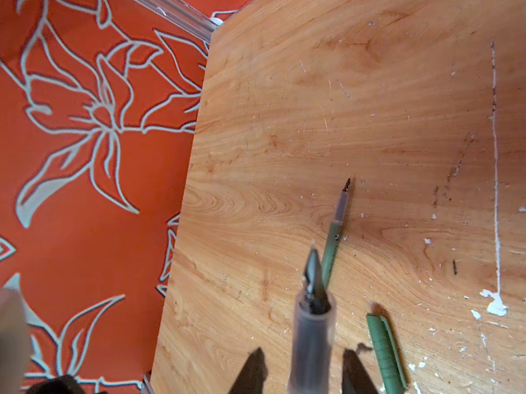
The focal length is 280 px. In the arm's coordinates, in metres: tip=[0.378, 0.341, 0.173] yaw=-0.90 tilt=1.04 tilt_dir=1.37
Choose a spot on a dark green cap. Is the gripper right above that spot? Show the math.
Dark green cap: at (383, 344)
Spot straight below the gripper: (458, 322)
Offset right in the picture: about -0.053 m
Offset up in the picture: about -0.019 m
Picture right, in the arm's axes = (cos(yaw), sin(yaw)) = (cos(-0.90), sin(-0.90)) = (0.622, -0.783)
Picture up, in the arm's axes = (-sin(yaw), cos(yaw)) = (0.783, 0.622)
Move = offset right * picture right + offset up * picture up = -0.053 * (0.622, -0.783) + (-0.019) * (0.783, 0.622) = (-0.048, 0.030) m
Target = tip + move = (0.378, 0.341) + (-0.048, 0.030) = (0.330, 0.371) m
Length of the move = sqrt((-0.048)^2 + 0.030^2) = 0.057 m
Lined up (within 0.02 m)? 0.057 >= 0.02, so no
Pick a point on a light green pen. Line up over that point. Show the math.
Light green pen: at (337, 226)
Spot straight below the gripper: (458, 322)
Offset right in the picture: about -0.095 m
Offset up in the picture: about 0.077 m
Picture right, in the arm's axes = (cos(yaw), sin(yaw)) = (cos(-0.90), sin(-0.90)) = (0.622, -0.783)
Picture up, in the arm's axes = (-sin(yaw), cos(yaw)) = (0.783, 0.622)
Move = offset right * picture right + offset up * picture up = -0.095 * (0.622, -0.783) + 0.077 * (0.783, 0.622) = (0.001, 0.122) m
Target = tip + move = (0.378, 0.341) + (0.001, 0.122) = (0.379, 0.463) m
Length of the move = sqrt(0.001^2 + 0.122^2) = 0.122 m
Lined up before the move (within 0.02 m)? 0.122 >= 0.02, so no
